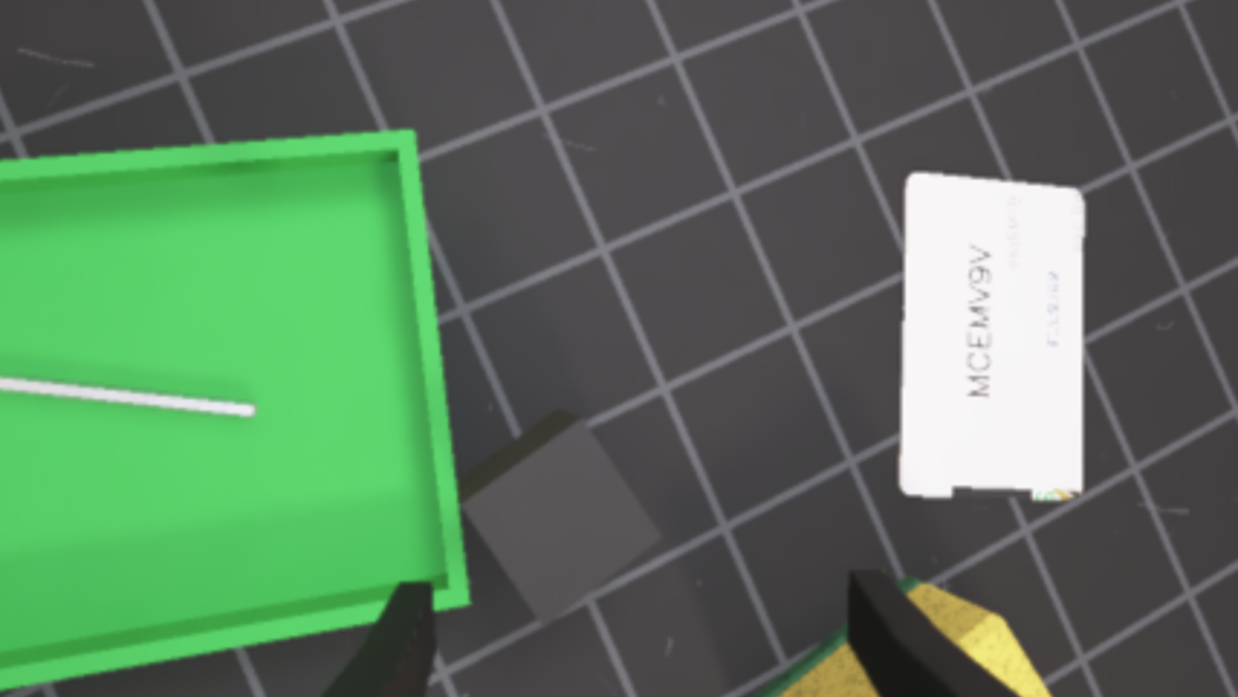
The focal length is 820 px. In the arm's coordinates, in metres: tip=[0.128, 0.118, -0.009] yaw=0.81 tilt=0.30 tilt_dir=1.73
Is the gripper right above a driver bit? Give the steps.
Driver bit: at (102, 394)
Where the gripper would land: (592, 555)
Gap right in the image ~ -0.102 m
Gap up in the image ~ 0.036 m
Image right, in the arm's axes = (cos(yaw), sin(yaw)) = (cos(0.81), sin(0.81)) = (0.689, 0.724)
Image up, in the arm's axes = (-sin(yaw), cos(yaw)) = (-0.724, 0.689)
Move = gap right * image right + gap up * image up = -0.102 * (0.689, 0.724) + 0.036 * (-0.724, 0.689) = (-0.096, -0.049) m
Target = tip + move = (0.128, 0.118) + (-0.096, -0.049) = (0.032, 0.069) m
Distance to move = sqrt((-0.096)**2 + (-0.049)**2) = 0.108 m
Lined up (within 0.02 m)? 0.108 >= 0.02, so no
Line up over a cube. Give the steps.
Cube: at (556, 513)
Where the gripper would land: (592, 555)
Gap right in the image ~ -0.008 m
Gap up in the image ~ 0.009 m
Image right, in the arm's axes = (cos(yaw), sin(yaw)) = (cos(0.81), sin(0.81)) = (0.689, 0.724)
Image up, in the arm's axes = (-sin(yaw), cos(yaw)) = (-0.724, 0.689)
Move = gap right * image right + gap up * image up = -0.008 * (0.689, 0.724) + 0.009 * (-0.724, 0.689) = (-0.012, 0.000) m
Target = tip + move = (0.128, 0.118) + (-0.012, 0.000) = (0.116, 0.118) m
Distance to move = sqrt((-0.012)**2 + 0.000**2) = 0.012 m
Lined up before moving (within 0.02 m)? 0.012 < 0.02, so yes
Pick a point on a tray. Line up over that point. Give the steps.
Tray: at (73, 498)
Where the gripper would land: (592, 555)
Gap right in the image ~ -0.109 m
Gap up in the image ~ 0.013 m
Image right, in the arm's axes = (cos(yaw), sin(yaw)) = (cos(0.81), sin(0.81)) = (0.689, 0.724)
Image up, in the arm's axes = (-sin(yaw), cos(yaw)) = (-0.724, 0.689)
Move = gap right * image right + gap up * image up = -0.109 * (0.689, 0.724) + 0.013 * (-0.724, 0.689) = (-0.085, -0.070) m
Target = tip + move = (0.128, 0.118) + (-0.085, -0.070) = (0.043, 0.048) m
Distance to move = sqrt((-0.085)**2 + (-0.070)**2) = 0.110 m
Lined up before moving (within 0.02 m)? 0.110 >= 0.02, so no
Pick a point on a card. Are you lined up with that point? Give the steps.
Card: at (990, 339)
Where the gripper would land: (592, 555)
Gap right in the image ~ 0.118 m
Gap up in the image ~ 0.043 m
Image right, in the arm's axes = (cos(yaw), sin(yaw)) = (cos(0.81), sin(0.81)) = (0.689, 0.724)
Image up, in the arm's axes = (-sin(yaw), cos(yaw)) = (-0.724, 0.689)
Move = gap right * image right + gap up * image up = 0.118 * (0.689, 0.724) + 0.043 * (-0.724, 0.689) = (0.050, 0.115) m
Target = tip + move = (0.128, 0.118) + (0.050, 0.115) = (0.178, 0.233) m
Distance to move = sqrt(0.050**2 + 0.115**2) = 0.125 m
Lined up (within 0.02 m)? 0.125 >= 0.02, so no
